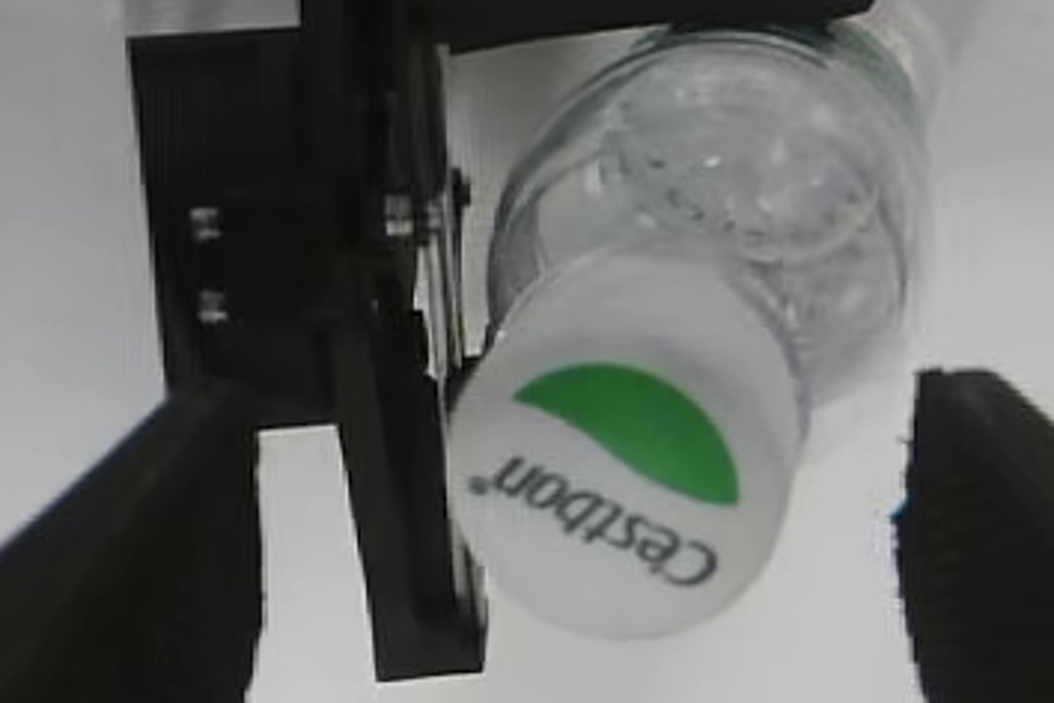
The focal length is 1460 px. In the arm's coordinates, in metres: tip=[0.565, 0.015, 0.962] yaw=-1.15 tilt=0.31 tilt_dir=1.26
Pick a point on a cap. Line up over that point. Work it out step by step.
Cap: pixel (623, 490)
Spot straight below the gripper: (607, 444)
Gap right in the picture ≈ 0.002 m
Gap up in the picture ≈ -0.004 m
Picture right, in the arm's axes = (cos(yaw), sin(yaw)) = (cos(-1.15), sin(-1.15)) = (0.408, -0.913)
Picture up, in the arm's axes = (-sin(yaw), cos(yaw)) = (0.913, 0.408)
Move = gap right · picture right + gap up · picture up = 0.002 · (0.408, -0.913) + (-0.004) · (0.913, 0.408) = (-0.003, -0.003) m
Goal = tip + move = (0.565, 0.015) + (-0.003, -0.003) = (0.562, 0.012) m
Distance to move = √((-0.003)² + (-0.003)²) = 0.004 m
Already lined up (within 0.02 m)? 0.004 < 0.02, so yes
